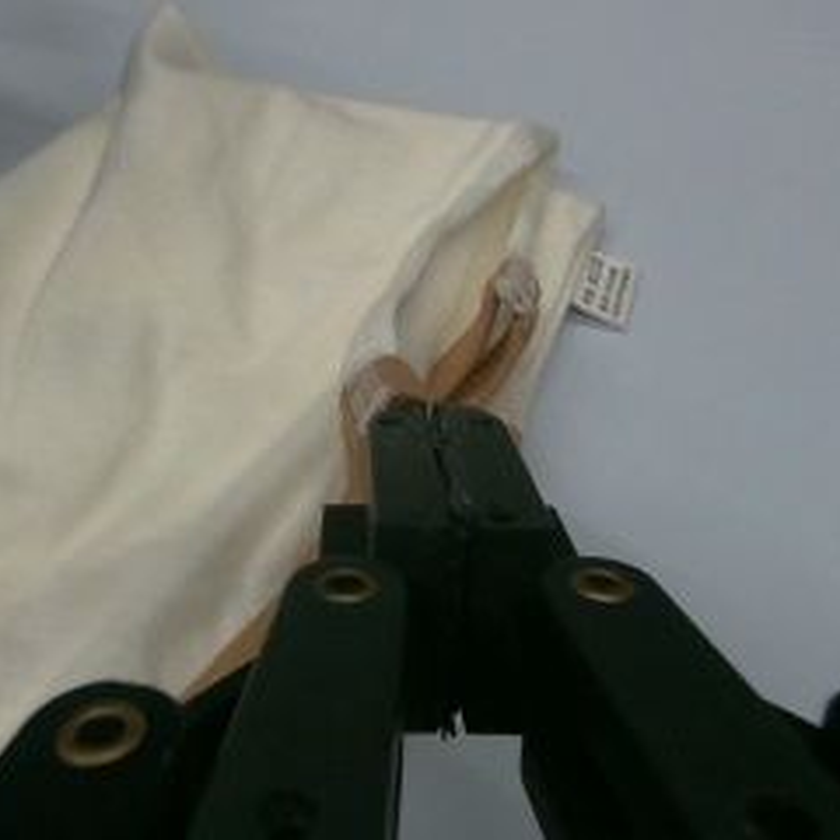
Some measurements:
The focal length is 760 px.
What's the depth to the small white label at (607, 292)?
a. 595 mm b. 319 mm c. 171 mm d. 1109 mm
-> c. 171 mm
